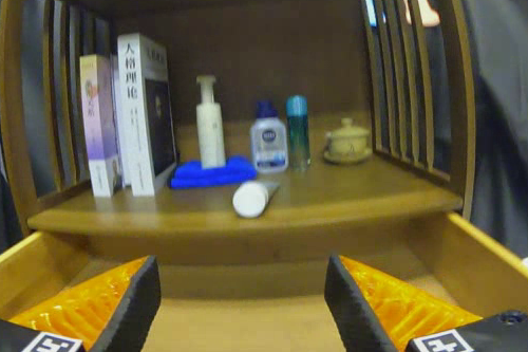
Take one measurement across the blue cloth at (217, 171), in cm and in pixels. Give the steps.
Real span ≈ 12.9 cm
Opposite edges: (172, 176), (253, 168)
Span in pixels = √((253 - 172)² + (176 - 168)²) = 81 px
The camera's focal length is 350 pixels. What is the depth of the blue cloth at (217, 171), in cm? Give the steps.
Depth = focal length × real span / span in pixels = 350 × 12.9 / 81 = 55.7 cm
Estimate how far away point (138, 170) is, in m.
0.488
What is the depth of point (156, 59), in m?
0.568
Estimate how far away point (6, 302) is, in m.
0.256
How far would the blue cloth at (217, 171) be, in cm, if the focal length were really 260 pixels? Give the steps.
Depth = focal length × real span / span in pixels = 260 × 12.9 / 81 = 41.4 cm
